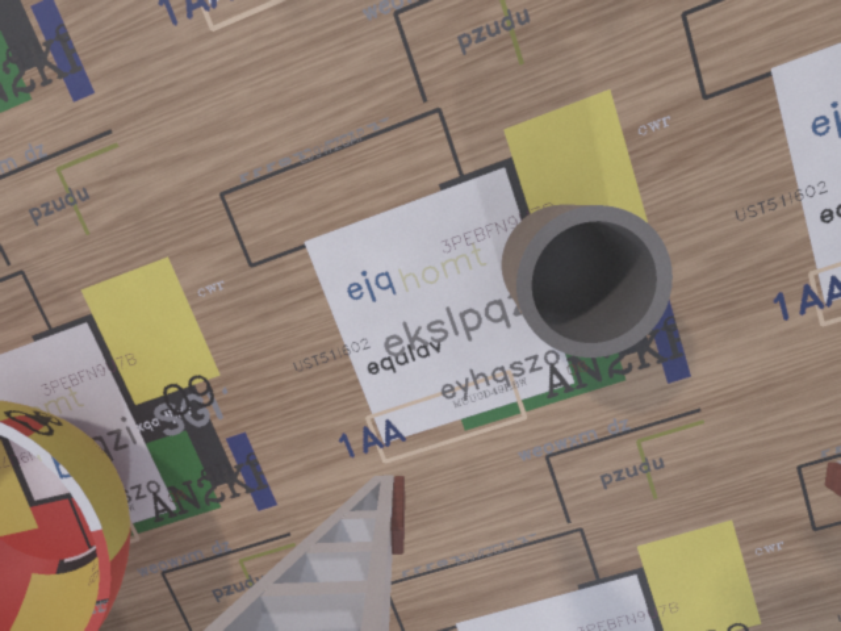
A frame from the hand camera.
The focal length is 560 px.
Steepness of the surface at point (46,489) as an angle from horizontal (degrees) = 0
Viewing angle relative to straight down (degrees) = 12
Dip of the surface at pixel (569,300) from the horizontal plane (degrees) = 0
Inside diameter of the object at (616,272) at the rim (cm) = 3.7
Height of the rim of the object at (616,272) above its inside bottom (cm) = 4.6
